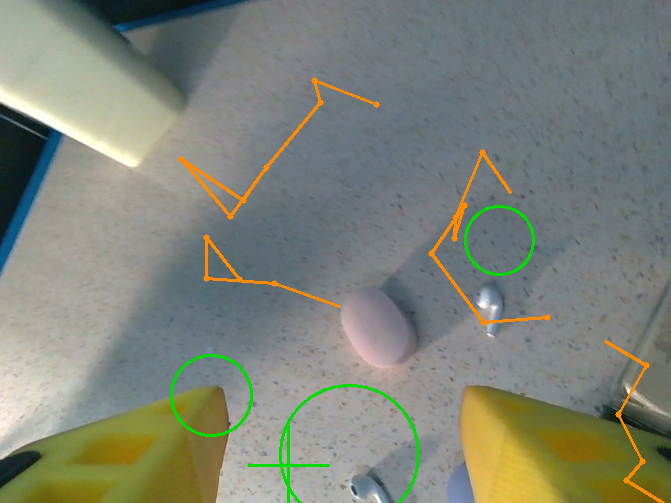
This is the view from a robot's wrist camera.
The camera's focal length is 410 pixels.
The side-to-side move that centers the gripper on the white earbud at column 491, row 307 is 0.099 m to the right.
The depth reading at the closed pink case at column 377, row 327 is 0.279 m.
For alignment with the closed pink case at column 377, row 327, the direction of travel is right.
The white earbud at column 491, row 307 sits 0.269 m from the camera.
